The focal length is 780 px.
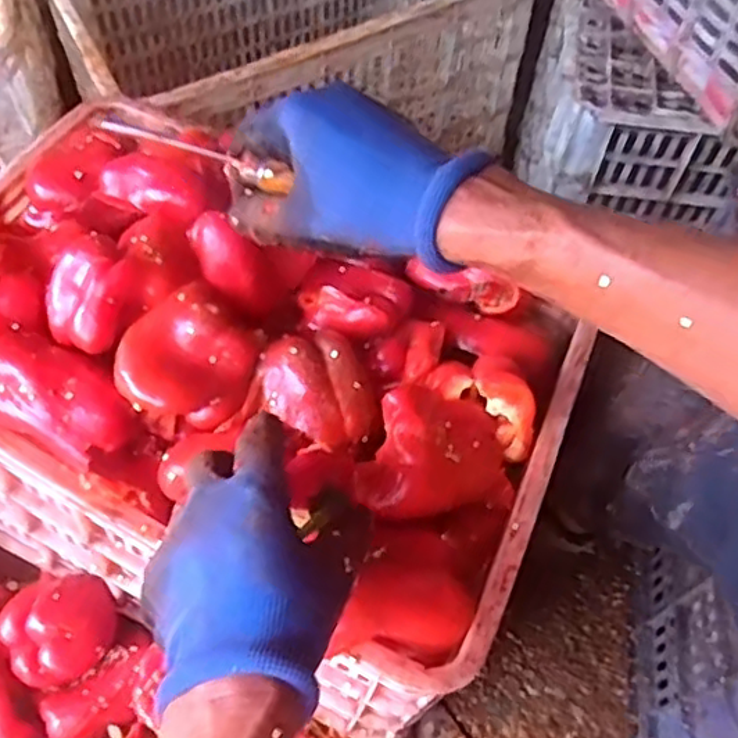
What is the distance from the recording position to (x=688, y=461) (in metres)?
0.47

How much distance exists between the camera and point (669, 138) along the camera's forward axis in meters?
0.80

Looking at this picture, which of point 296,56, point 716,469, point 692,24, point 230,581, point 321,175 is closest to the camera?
point 230,581

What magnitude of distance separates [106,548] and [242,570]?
0.953 feet

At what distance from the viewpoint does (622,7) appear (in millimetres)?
819

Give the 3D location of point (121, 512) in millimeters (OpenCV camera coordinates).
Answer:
(-162, 94, 499)

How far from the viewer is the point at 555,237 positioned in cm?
34.7

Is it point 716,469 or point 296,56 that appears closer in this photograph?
point 716,469

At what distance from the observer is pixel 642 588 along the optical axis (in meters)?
0.79

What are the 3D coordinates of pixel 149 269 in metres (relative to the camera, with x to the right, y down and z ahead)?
(-0.157, -0.070, 0.558)

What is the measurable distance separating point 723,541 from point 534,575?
0.37 m

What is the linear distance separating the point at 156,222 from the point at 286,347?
0.15m

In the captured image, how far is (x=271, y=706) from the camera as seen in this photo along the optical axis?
310 mm

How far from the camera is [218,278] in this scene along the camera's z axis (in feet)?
1.78

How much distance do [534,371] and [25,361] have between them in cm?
36.4

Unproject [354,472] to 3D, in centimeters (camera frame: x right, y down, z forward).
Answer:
(-1.0, 6.9, 51.1)

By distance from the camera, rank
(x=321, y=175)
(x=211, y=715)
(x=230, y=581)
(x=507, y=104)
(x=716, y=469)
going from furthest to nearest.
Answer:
(x=507, y=104)
(x=716, y=469)
(x=321, y=175)
(x=230, y=581)
(x=211, y=715)

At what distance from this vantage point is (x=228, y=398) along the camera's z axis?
53.1 centimetres

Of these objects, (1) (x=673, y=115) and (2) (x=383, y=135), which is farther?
(1) (x=673, y=115)

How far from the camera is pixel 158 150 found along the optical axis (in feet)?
2.25

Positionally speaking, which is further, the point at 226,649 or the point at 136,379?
the point at 136,379

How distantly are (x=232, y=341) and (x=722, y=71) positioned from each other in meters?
0.52

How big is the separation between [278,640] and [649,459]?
312 mm
